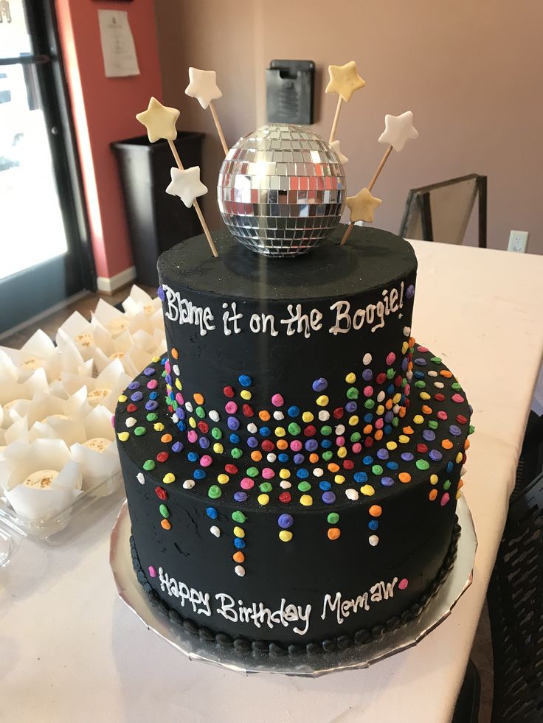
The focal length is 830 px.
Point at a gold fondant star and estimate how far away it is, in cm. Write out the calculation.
Location: (159, 121)
Endpoints: (147, 106), (174, 140)
Apparent size = sqrt((174 - 147)^2 + (140 - 106)^2) = 43 px
Real size: about 3.0 cm
Distance from the camera = focal length * real size / apparent size = 830 * 3.0 / 43 = 57.9 cm
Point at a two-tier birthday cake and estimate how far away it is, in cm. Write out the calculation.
Location: (292, 421)
Endpoints: (285, 126), (296, 653)
Apparent size = sqrt((296 - 285)^2 + (653 - 126)^2) = 527 px
Real size: about 38.0 cm
Distance from the camera = focal length * real size / apparent size = 830 * 38.0 / 527 = 59.8 cm
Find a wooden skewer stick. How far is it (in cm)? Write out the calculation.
Location: (195, 202)
Endpoints: (169, 138), (216, 258)
Apparent size = sqrt((216 - 169)^2 + (258 - 138)^2) = 129 px
Real size: about 9.5 cm
Distance from the camera = focal length * real size / apparent size = 830 * 9.5 / 129 = 61.1 cm
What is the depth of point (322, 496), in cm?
57.9
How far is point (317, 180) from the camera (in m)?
0.57
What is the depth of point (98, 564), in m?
0.73
